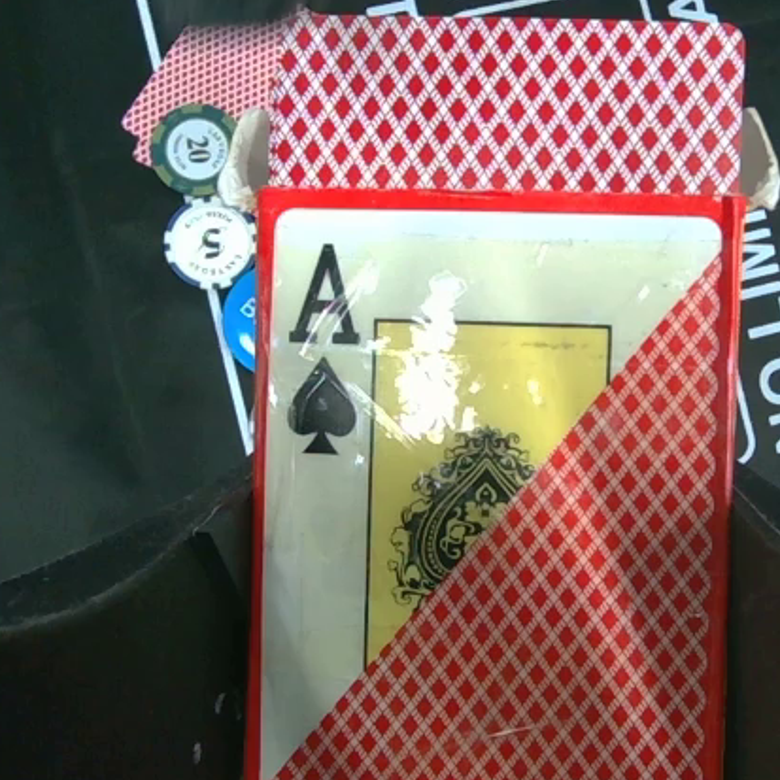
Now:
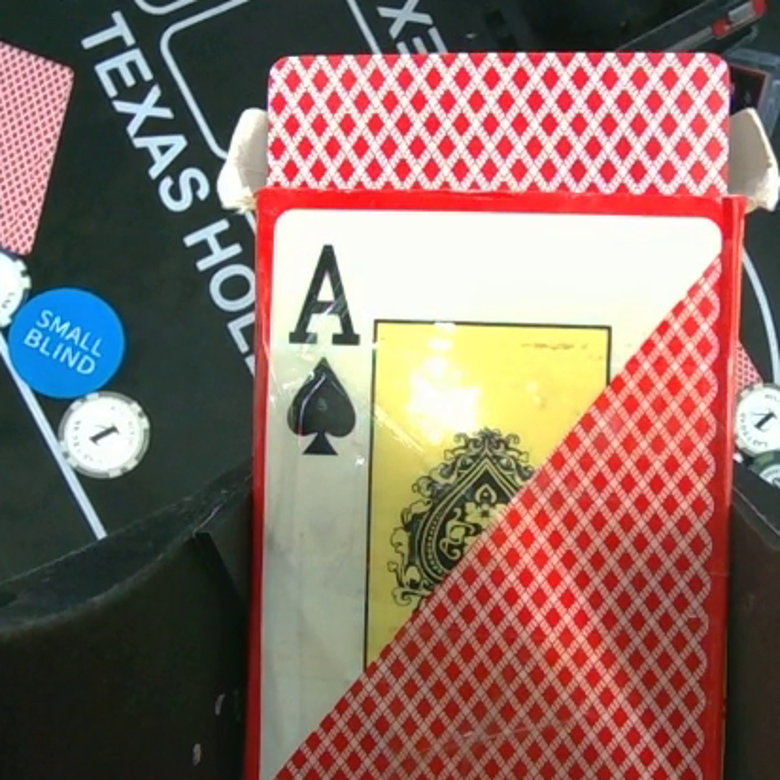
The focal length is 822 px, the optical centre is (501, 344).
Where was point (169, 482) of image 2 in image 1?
hidden
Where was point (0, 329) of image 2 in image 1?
[219, 290]
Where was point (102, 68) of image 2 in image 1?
hidden
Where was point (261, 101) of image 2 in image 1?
hidden
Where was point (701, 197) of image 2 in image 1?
moved
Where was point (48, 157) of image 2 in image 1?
hidden
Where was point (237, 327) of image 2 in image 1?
hidden
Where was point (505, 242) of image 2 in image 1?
moved
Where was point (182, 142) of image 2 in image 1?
hidden
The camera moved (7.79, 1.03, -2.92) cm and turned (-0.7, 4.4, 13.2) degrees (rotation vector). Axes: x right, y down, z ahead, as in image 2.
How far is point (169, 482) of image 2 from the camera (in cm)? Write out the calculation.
In image 1: hidden, so can't triangulate
Depth by eye ≈ 38.1 cm
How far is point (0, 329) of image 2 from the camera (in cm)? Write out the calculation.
In image 1: (219, 290)
Lens distortion: small
Corrected for the turn = (219, 290) rotated by (0.7, -4.4, -13.2) degrees = (141, 353)
Parallax in x = 141 - 0 = 141 px
Pixels from centre = 141 - 501 = -360 px
Depth = (focal length × move right - pixels from centre × move ahead) / parallax = (822 × 7.79 - (-360) × (-2.92)) / 141 = (6403.38 - 1051.2) / 141 = 5352.18 / 141 = 38.0 cm
